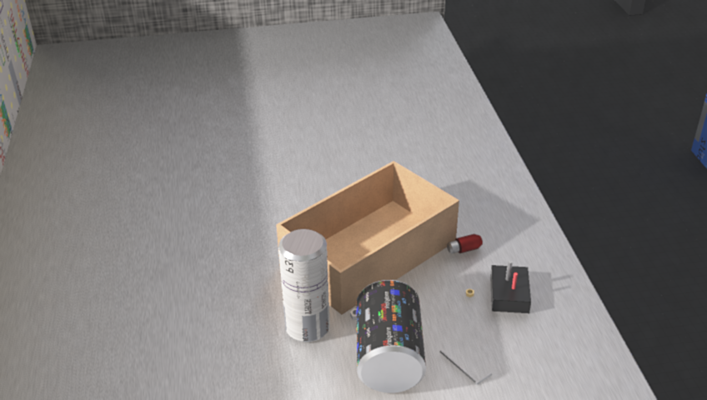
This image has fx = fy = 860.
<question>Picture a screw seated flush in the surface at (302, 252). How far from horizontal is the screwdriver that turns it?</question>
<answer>88 deg</answer>
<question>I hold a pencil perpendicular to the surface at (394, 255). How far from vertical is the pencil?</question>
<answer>90 deg</answer>
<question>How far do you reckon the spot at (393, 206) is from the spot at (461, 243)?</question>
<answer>5.2 inches</answer>
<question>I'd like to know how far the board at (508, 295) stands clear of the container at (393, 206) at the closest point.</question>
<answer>3.0 inches</answer>
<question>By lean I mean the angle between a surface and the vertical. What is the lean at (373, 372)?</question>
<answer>0 deg</answer>
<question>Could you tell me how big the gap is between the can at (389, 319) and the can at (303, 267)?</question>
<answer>1.2 inches</answer>
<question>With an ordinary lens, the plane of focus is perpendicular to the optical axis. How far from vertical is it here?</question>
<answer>37 deg</answer>
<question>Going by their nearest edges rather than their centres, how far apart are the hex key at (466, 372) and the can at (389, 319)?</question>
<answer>1.2 inches</answer>
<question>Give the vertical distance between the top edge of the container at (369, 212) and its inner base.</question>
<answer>2.6 inches</answer>
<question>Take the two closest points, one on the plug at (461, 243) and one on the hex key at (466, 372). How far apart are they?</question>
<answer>6.5 inches</answer>
